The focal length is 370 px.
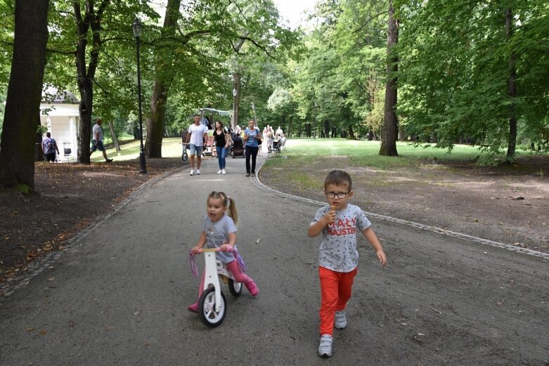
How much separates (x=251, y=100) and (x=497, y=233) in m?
41.6

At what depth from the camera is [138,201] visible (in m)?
9.37

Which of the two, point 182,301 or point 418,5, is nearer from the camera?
point 182,301

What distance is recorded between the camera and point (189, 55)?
53.5 ft

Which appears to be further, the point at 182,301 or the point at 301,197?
the point at 301,197

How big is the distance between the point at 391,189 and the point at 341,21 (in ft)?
52.2

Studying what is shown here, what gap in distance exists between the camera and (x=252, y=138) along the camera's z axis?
42.6 ft

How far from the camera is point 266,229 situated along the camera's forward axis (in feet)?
22.1

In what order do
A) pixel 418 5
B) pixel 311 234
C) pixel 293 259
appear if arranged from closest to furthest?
pixel 311 234
pixel 293 259
pixel 418 5

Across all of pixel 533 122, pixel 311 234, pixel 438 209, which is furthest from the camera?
pixel 533 122

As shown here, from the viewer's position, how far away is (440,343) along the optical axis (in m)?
3.14

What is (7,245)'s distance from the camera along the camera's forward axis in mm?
5484

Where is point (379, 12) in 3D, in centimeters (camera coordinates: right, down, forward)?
(613, -996, 2194)

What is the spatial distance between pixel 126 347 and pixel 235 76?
123 ft

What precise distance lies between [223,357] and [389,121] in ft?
65.6

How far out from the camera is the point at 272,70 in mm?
36812

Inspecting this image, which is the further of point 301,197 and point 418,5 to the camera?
point 418,5

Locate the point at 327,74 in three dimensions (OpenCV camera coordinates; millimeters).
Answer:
(6206, -12743, 44125)

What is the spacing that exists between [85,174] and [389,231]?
1029 cm

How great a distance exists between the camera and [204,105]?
20.5 m

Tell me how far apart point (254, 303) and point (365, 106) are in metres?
44.5

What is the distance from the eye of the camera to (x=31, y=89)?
7738 millimetres

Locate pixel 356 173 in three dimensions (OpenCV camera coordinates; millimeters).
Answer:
(3136, -378, 14414)
